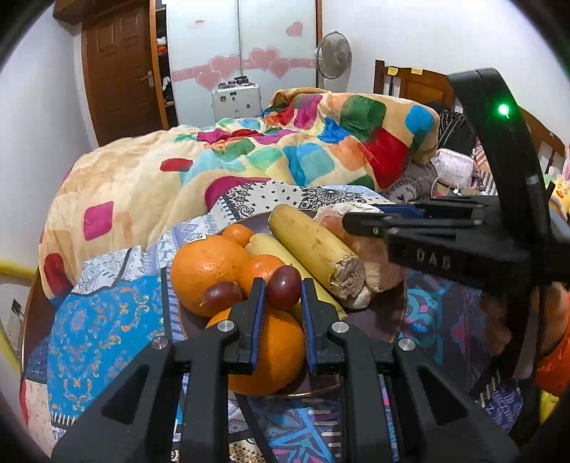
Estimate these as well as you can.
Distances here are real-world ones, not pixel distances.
The segment joining the point at (331, 156) and the point at (145, 92) has a length of two hundred thirty-four centimetres.
The segment joining the point at (229, 200) and the point at (354, 317) has a length of twenty-six centimetres.
The segment joining the point at (244, 183) and the point at (232, 414) has a length of thirty-three centimetres.
Of the point at (354, 317) and the point at (229, 200), the one sitting further away is the point at (229, 200).
For the point at (244, 183) versus the point at (331, 156), the deeper object is the point at (331, 156).
The distance between the camera and the point at (232, 414) comes out to eleven centimetres.
